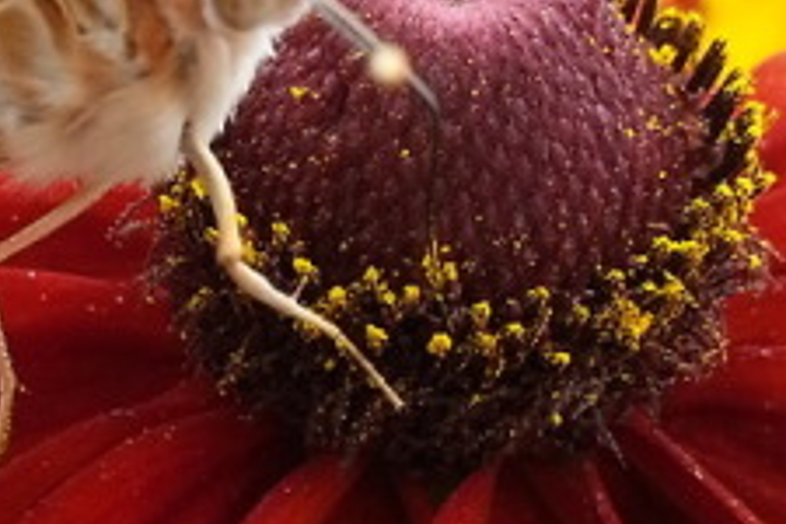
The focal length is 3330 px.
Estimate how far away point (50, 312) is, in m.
0.115
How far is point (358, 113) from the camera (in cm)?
11.0
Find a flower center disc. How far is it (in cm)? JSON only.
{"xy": [480, 207], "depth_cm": 10.8}
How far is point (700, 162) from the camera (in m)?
0.112
